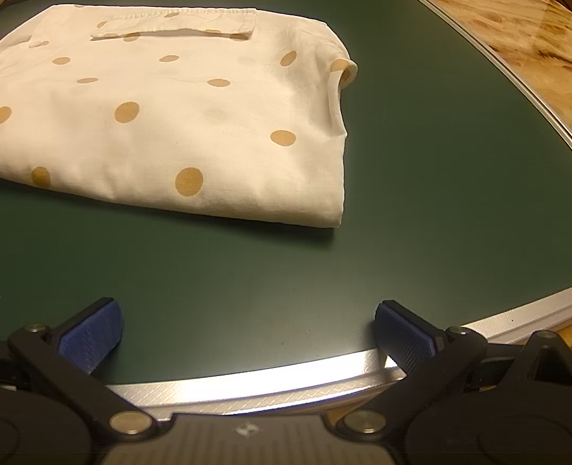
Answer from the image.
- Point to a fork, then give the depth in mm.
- I don't see a fork.
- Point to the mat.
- (432, 206)
